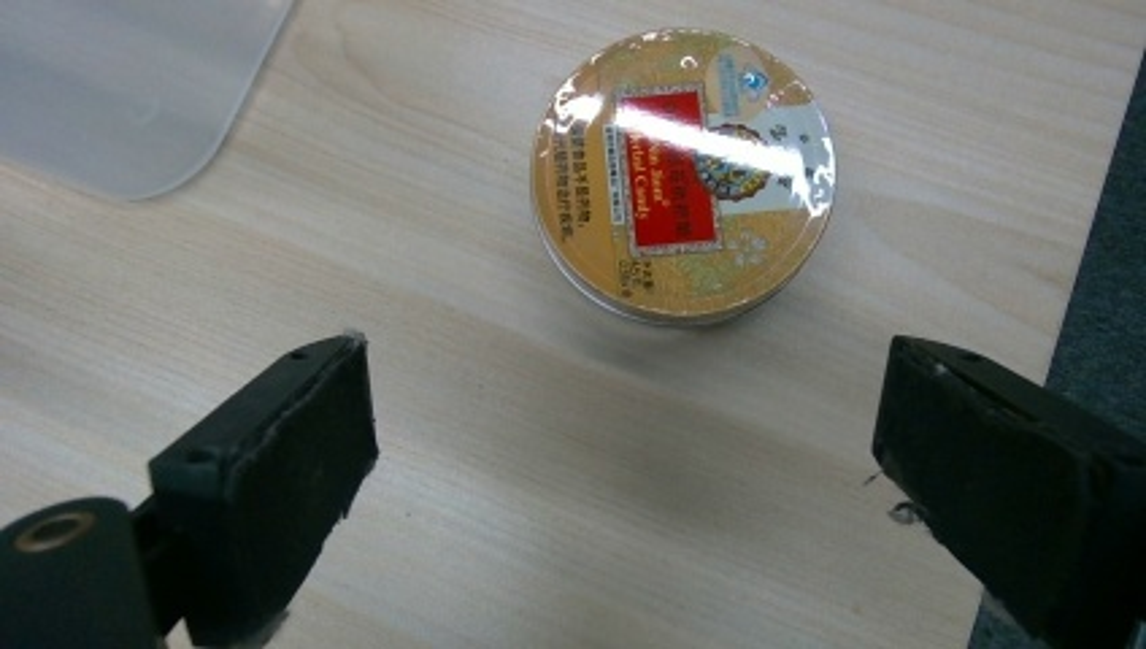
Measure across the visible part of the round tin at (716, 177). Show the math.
Real size ≈ 6.7 cm
Endpoints: (533, 177), (833, 177)
Apparent size = 833 − 533 = 300 px
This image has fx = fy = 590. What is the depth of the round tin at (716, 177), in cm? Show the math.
Distance from the camera = focal length × real size ÷ apparent size = 590 × 6.7 ÷ 300 = 13.2 cm
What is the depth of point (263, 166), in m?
0.17
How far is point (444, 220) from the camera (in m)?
0.16
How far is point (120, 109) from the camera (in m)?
0.17
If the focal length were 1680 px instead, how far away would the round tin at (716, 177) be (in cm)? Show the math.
Distance from the camera = focal length × real size ÷ apparent size = 1680 × 6.7 ÷ 300 = 37.5 cm
